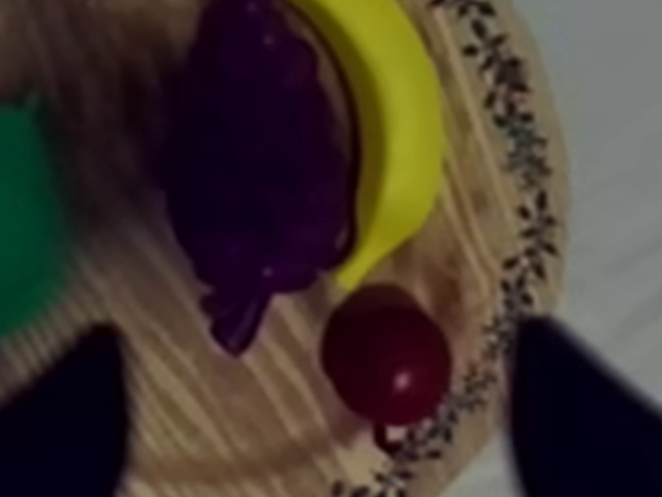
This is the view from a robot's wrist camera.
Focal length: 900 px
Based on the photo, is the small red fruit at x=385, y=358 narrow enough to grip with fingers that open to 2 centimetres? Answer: no
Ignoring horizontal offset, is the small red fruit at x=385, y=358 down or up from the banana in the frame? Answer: down
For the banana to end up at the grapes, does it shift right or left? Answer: left
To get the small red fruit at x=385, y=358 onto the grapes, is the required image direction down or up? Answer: up
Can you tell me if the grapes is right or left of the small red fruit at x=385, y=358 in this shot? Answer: left
